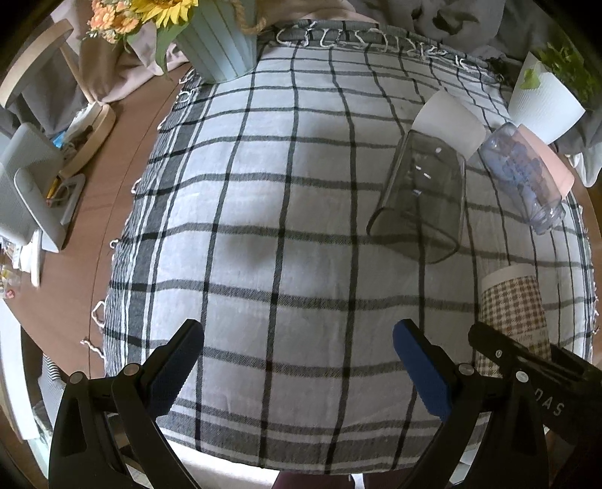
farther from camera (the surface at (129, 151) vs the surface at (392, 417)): surface at (129, 151)
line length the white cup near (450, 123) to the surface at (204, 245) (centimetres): 25.2
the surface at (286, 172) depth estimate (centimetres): 20.5
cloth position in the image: (282, 226)
